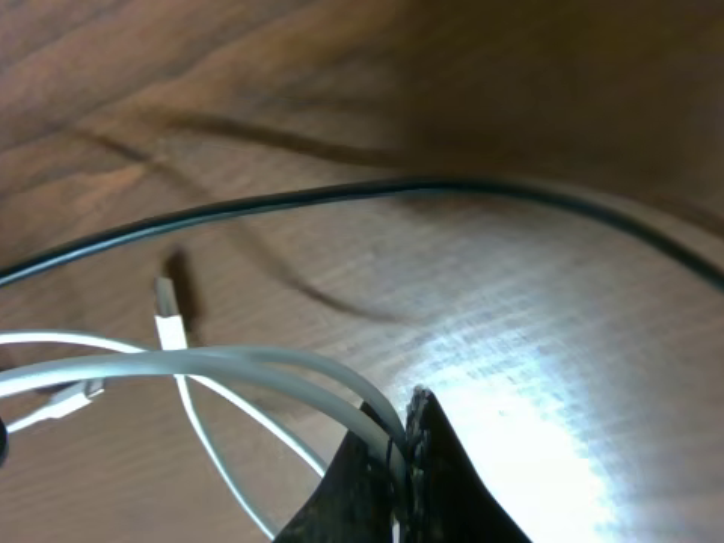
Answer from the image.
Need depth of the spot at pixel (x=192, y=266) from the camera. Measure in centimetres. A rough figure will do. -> 17
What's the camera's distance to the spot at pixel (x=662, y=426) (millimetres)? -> 139
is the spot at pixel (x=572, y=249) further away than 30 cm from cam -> No
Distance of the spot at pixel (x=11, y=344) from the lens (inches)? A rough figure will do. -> 8
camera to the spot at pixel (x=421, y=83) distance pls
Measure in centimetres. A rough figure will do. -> 14
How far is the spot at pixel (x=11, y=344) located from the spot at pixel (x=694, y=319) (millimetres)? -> 242
